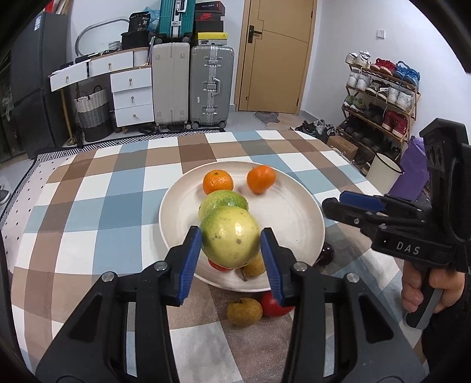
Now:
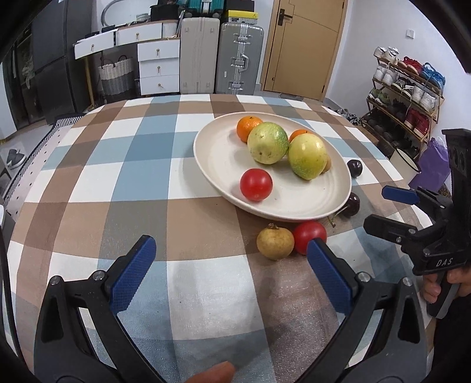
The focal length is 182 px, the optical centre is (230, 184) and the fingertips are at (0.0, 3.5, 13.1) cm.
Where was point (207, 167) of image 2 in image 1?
[175, 236]
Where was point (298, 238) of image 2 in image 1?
[267, 305]
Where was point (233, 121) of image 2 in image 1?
[199, 176]
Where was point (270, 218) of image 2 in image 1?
[237, 292]
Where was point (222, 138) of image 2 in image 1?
[189, 197]
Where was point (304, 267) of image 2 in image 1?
[275, 325]
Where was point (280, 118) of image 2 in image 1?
[247, 165]
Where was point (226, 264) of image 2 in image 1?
[203, 331]
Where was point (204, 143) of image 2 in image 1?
[170, 208]
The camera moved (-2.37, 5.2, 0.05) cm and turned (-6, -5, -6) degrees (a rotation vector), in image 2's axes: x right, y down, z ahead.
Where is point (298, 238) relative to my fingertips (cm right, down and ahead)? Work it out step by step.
Same point in image 1: (267, 305)
Lens distortion: too large to triangulate
Estimated depth: about 14.1 cm
Right of the camera: about 5.8 cm
Down from the camera: about 4.6 cm
From the fingertips = (right, down, depth) - fingertips = (5.8, 4.6, 14.1) - (0.0, 3.5, 13.1) = (5.8, 1.1, 1.0) cm
Would the fingertips close on that exact spot? no
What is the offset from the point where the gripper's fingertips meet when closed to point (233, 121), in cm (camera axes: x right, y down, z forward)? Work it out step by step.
Same point in image 1: (199, 176)
Lens distortion: small
With the camera's turn undone = (199, 176) rotated by (6, 5, 6) degrees = (217, 155)
Shift in y = 155 - 121 = 34 px
Pixels from centre = 155 - 184 = -29 px
Depth = (focal length * move down - pixels from centre * move ahead) / shift = (182 * 5.2 - (-29) * 0.05) / 34 = (946.4 - (-1.45)) / 34 = 947.85 / 34 = 27.9 cm
Right of the camera: about 0.5 cm
Down from the camera: about -10.1 cm
From the fingertips = (right, down, depth) - fingertips = (0.5, -10.1, 27.9) - (0.0, 3.5, 13.1) = (0.5, -13.6, 14.8) cm
Would the fingertips close on that exact spot? no
